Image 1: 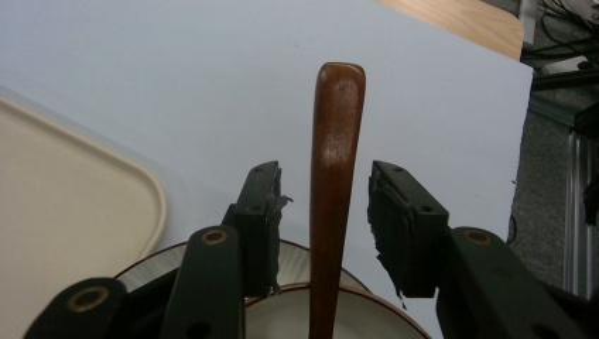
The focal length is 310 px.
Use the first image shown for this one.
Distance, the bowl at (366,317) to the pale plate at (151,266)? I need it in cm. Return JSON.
{"result_cm": 9.9}
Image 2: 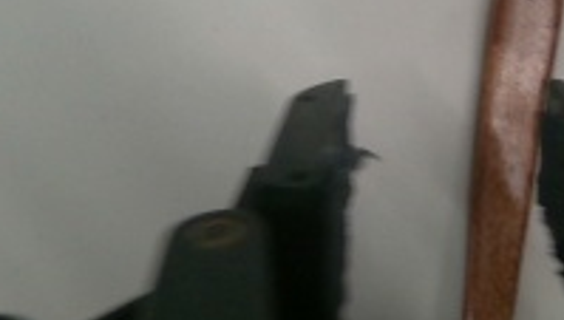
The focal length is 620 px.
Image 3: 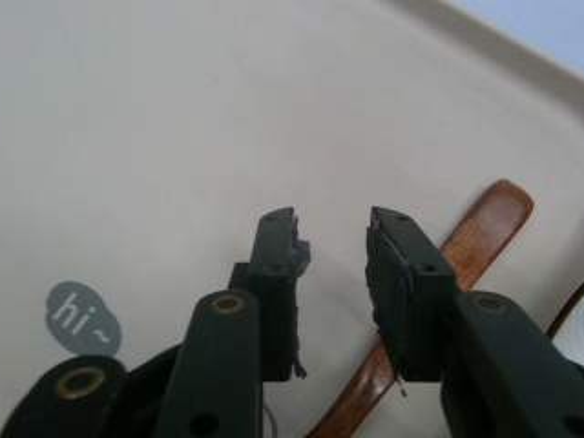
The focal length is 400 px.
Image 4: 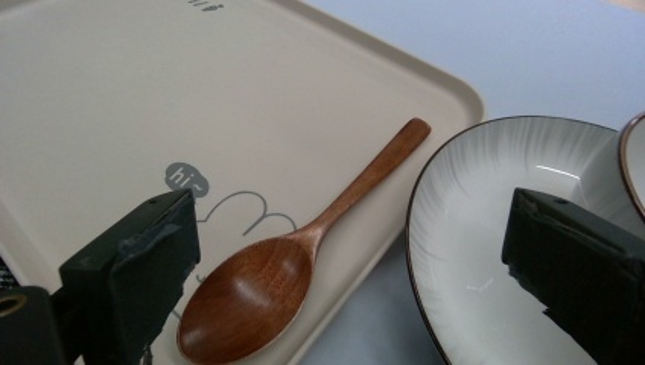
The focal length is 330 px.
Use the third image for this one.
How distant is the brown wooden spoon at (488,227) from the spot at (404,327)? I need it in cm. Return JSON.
{"result_cm": 7.2}
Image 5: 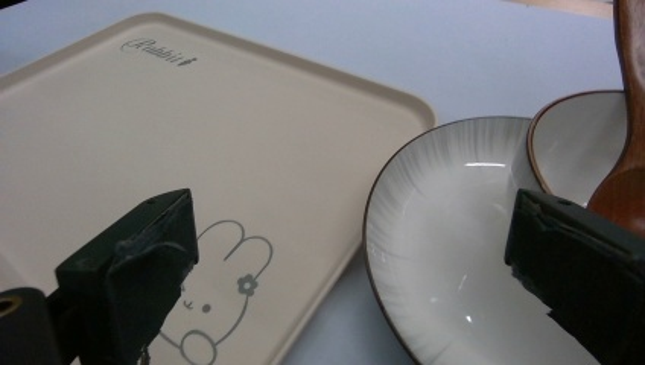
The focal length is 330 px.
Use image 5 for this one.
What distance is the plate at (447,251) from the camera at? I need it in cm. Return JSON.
{"result_cm": 18.2}
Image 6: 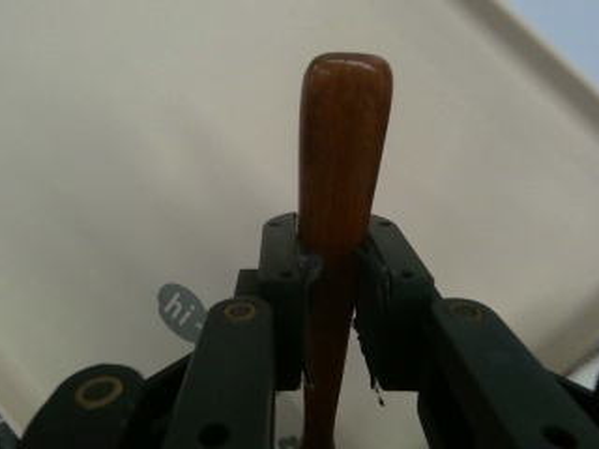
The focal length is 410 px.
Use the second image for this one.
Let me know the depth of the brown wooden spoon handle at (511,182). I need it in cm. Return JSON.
{"result_cm": 13.3}
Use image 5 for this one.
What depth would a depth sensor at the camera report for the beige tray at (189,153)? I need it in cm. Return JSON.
{"result_cm": 25.0}
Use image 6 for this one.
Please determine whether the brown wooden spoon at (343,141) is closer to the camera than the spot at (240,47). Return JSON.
{"result": true}
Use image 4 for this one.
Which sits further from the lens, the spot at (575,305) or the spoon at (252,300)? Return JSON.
{"result": "spoon at (252,300)"}
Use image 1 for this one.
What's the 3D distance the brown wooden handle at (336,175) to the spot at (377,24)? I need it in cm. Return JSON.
{"result_cm": 23.9}
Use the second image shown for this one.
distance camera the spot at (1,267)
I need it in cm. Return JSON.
{"result_cm": 16.3}
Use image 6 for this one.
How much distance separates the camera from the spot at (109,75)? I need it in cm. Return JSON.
{"result_cm": 18.5}
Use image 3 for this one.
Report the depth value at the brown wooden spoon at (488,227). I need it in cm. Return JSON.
{"result_cm": 13.0}
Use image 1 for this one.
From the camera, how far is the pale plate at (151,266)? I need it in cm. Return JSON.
{"result_cm": 14.3}
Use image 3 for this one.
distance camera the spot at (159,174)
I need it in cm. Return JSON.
{"result_cm": 15.1}
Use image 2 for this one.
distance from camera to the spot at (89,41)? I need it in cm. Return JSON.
{"result_cm": 16.1}
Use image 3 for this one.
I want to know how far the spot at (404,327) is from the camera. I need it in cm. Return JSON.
{"result_cm": 7.6}
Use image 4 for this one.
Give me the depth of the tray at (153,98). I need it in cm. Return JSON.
{"result_cm": 23.3}
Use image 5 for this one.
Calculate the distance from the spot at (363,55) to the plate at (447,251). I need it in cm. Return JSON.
{"result_cm": 21.9}
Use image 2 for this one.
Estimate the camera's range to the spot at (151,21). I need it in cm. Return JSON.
{"result_cm": 15.7}
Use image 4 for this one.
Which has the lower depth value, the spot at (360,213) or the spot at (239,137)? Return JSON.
{"result": "spot at (360,213)"}
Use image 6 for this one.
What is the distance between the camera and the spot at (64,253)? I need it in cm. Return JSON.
{"result_cm": 18.5}
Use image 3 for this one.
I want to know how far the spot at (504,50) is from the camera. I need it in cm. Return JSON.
{"result_cm": 15.3}
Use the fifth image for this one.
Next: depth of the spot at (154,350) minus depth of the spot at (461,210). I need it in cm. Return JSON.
{"result_cm": -3.3}
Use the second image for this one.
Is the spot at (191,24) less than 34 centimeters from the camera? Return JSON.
{"result": true}
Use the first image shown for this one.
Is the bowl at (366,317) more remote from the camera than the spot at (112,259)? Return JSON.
{"result": false}
